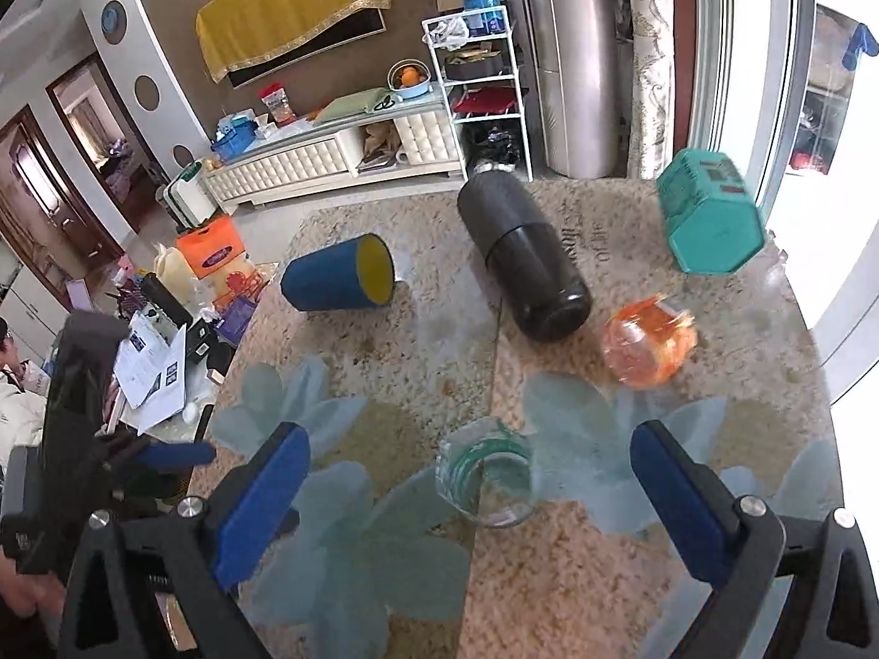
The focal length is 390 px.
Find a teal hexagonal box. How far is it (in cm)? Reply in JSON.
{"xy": [709, 219], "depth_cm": 29.2}
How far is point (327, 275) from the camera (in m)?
0.368
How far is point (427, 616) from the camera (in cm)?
21.9
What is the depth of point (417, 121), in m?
1.637
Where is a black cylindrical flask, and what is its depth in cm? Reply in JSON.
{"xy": [523, 265], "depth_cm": 31.4}
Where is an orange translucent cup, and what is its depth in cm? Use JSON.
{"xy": [650, 340], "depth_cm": 25.2}
